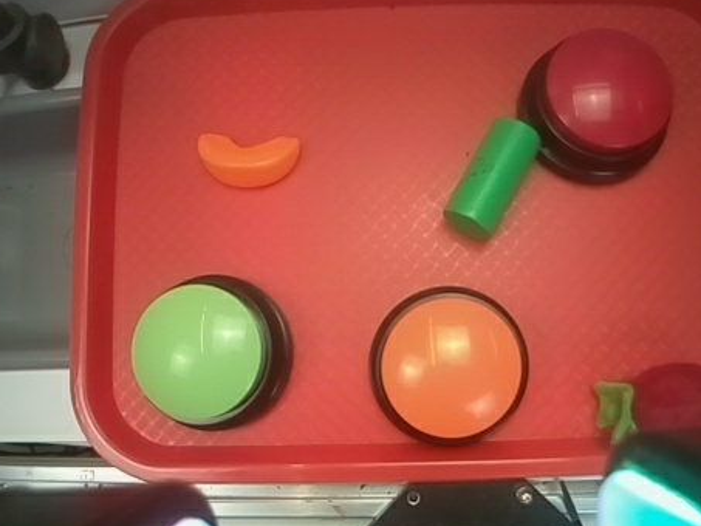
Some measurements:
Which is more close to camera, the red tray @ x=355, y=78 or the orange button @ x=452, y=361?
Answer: the orange button
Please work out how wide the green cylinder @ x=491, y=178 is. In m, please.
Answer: 0.031 metres
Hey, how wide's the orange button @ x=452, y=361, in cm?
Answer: 8.2 centimetres
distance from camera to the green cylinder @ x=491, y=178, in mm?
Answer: 274 millimetres
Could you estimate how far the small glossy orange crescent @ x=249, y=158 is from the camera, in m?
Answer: 0.292 metres
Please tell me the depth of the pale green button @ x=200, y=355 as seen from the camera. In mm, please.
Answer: 259 millimetres
